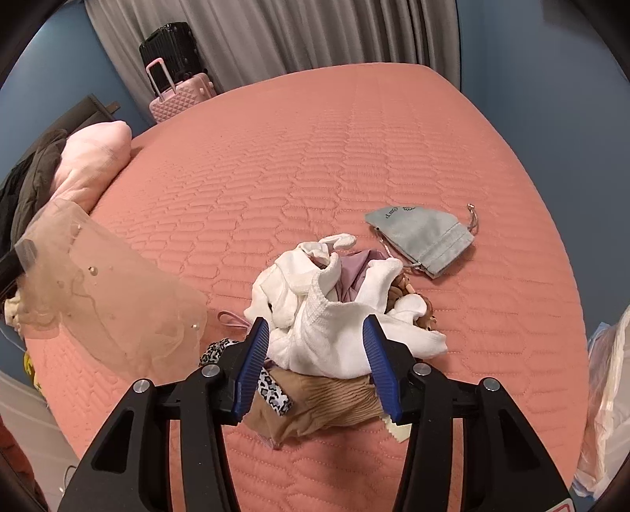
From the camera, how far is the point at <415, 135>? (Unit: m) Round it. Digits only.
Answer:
0.33
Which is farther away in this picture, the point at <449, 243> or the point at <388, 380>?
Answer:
point at <449, 243>
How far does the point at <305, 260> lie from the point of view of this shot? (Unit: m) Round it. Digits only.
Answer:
0.17
